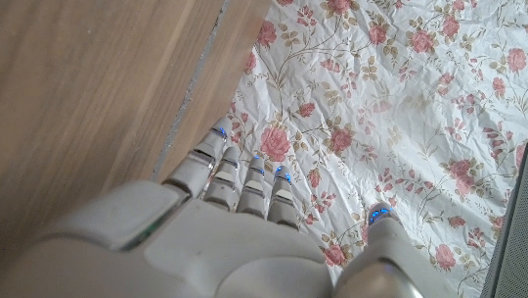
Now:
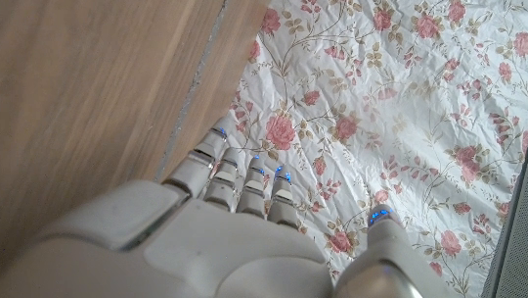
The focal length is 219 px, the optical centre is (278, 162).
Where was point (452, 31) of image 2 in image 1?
[446, 46]
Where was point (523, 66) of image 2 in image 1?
[516, 81]
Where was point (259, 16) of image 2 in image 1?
[255, 28]
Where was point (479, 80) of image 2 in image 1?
[473, 95]
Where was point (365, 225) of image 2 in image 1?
[359, 238]
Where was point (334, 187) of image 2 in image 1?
[329, 200]
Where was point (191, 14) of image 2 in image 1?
[180, 35]
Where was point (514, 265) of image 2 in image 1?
[510, 276]
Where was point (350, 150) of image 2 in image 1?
[345, 162]
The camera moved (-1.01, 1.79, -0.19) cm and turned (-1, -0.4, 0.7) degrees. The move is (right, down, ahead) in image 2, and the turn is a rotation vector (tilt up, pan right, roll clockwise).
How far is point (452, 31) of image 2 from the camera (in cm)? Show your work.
Match in image 1: (446, 46)
Lens distortion: small, but non-square pixels can throw off triangulation
Depth ≈ 58.8 cm
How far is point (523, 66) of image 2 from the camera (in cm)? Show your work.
Match in image 1: (516, 81)
Lens distortion: small, but non-square pixels can throw off triangulation
Depth ≈ 62.5 cm
